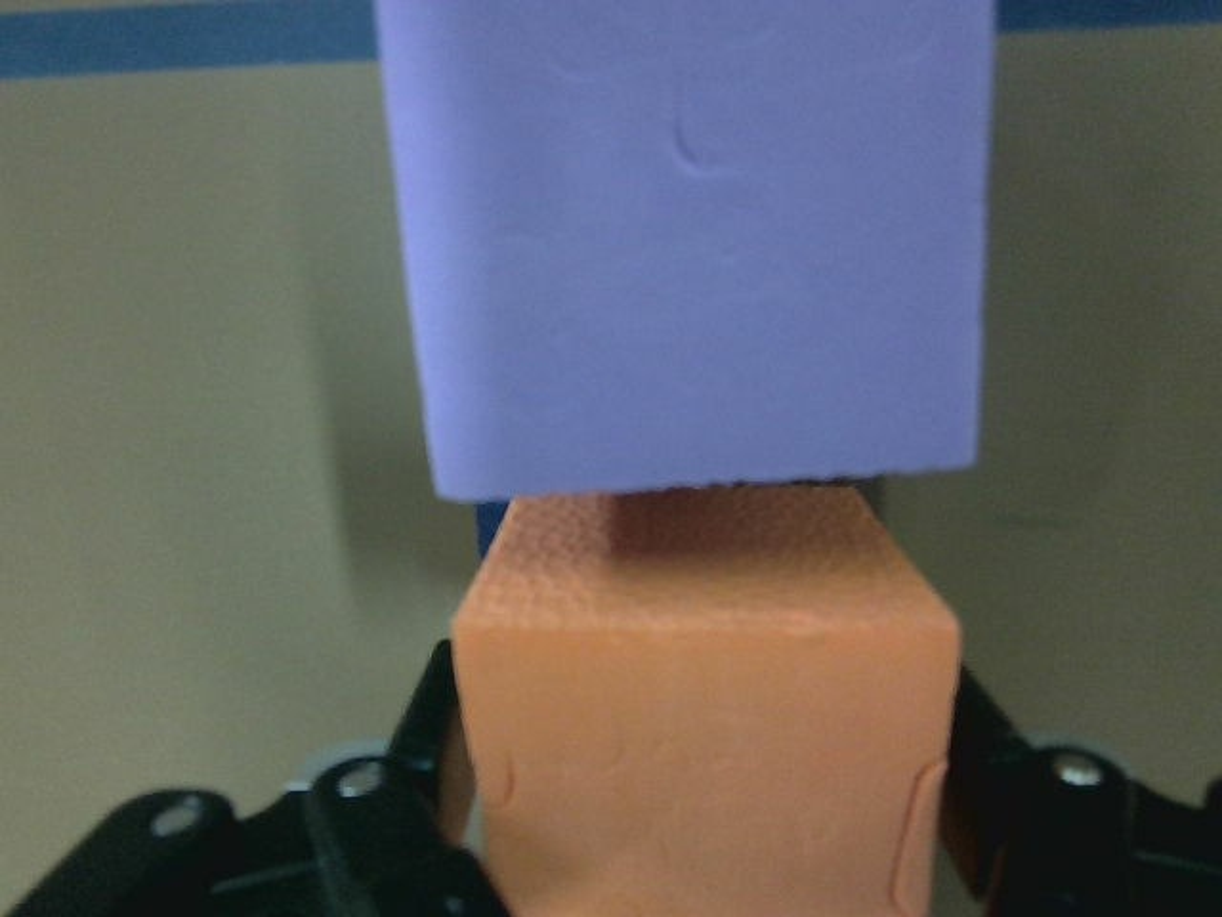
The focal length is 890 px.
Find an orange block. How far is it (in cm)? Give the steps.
Position in the image: (707, 726)
Endpoints: (461, 702), (951, 702)
Size in pixels = 951 - 461 = 490 px
True size: about 5.8 cm
Depth = focal length * true size / size in pixels = 890 * 5.8 / 490 = 10.5 cm
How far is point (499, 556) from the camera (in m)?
0.119
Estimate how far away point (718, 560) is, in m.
0.118
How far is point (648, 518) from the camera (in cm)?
12.9
